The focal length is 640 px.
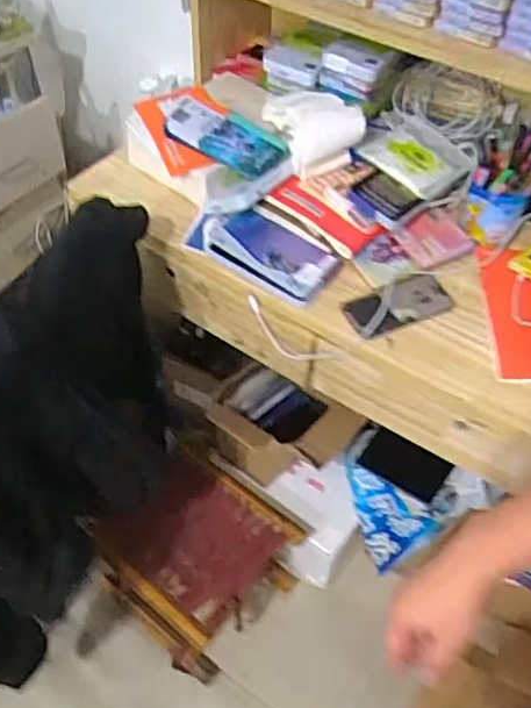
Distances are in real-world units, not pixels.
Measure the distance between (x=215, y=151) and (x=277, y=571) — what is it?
2.867ft

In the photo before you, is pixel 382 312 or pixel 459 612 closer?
pixel 459 612

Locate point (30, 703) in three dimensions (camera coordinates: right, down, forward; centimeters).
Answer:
(-45.9, 68.5, 119.2)

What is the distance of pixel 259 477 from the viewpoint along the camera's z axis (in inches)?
52.50

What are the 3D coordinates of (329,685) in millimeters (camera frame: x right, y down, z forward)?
(127, 663, 1233)

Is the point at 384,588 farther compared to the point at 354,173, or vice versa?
the point at 384,588

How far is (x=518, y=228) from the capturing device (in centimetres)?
103.3

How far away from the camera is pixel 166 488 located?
114.5cm

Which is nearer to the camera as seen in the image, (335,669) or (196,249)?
(196,249)

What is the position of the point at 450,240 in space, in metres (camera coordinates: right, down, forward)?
(0.285, -0.172, 1.025)

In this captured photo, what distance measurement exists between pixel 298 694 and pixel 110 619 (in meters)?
0.42

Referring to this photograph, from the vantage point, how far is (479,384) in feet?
2.89

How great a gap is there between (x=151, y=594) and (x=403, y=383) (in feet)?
1.93

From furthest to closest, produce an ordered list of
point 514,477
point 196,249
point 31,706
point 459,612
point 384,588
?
point 384,588 → point 31,706 → point 196,249 → point 514,477 → point 459,612

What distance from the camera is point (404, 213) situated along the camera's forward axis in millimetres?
1002

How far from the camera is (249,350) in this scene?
1.05m

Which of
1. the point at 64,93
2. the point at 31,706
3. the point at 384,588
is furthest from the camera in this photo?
the point at 64,93

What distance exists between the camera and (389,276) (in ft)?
3.23

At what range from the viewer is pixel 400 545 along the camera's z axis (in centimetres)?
123.3

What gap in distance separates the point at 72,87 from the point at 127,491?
106.3cm

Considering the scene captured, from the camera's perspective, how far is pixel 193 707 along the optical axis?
120.8 centimetres

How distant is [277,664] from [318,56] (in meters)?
1.13

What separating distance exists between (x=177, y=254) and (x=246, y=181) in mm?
151
